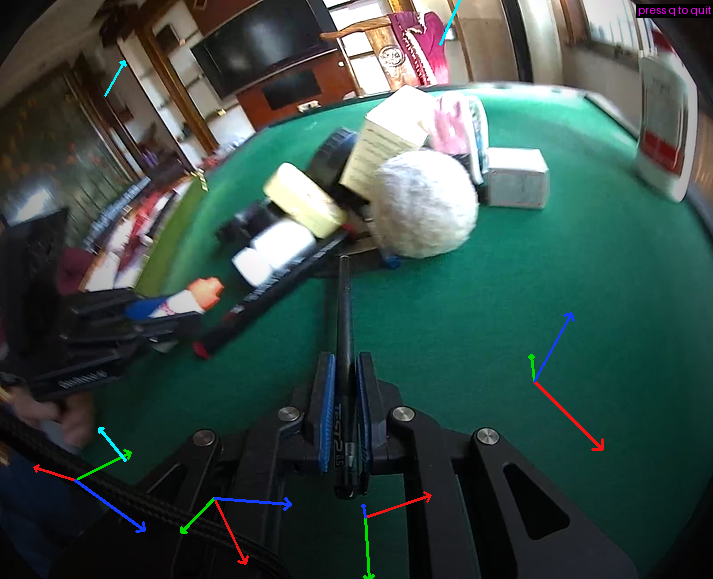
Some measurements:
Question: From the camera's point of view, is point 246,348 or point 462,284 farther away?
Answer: point 246,348

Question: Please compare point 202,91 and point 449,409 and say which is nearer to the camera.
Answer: point 449,409

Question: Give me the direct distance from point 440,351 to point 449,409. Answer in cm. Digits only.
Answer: 3

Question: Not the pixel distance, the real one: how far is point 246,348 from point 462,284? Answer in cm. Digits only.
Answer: 15

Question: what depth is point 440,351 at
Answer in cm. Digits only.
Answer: 13

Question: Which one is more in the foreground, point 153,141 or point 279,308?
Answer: point 279,308

